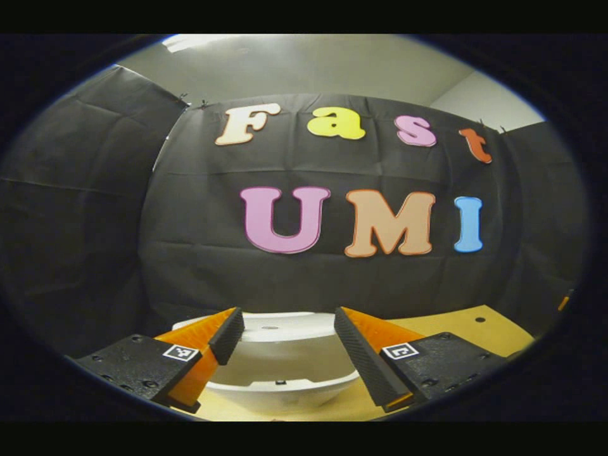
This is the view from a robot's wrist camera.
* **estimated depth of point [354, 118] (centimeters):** 74
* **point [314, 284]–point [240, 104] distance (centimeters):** 100
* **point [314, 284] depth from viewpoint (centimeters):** 70
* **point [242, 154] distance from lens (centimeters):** 73
